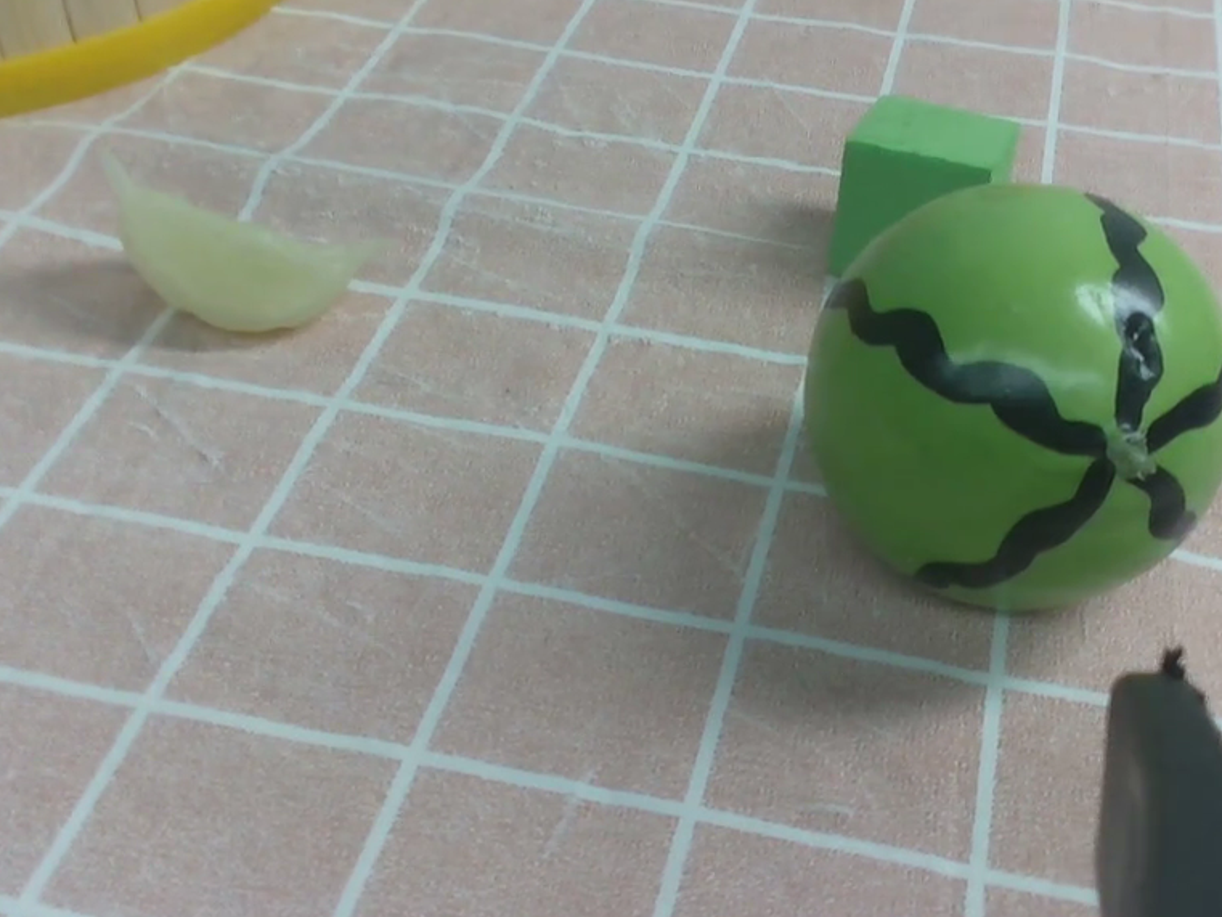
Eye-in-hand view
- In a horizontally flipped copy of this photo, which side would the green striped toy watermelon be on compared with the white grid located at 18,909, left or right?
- Left
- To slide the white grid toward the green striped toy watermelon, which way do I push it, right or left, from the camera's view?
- Right
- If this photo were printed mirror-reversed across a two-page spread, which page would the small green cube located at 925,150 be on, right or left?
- Left
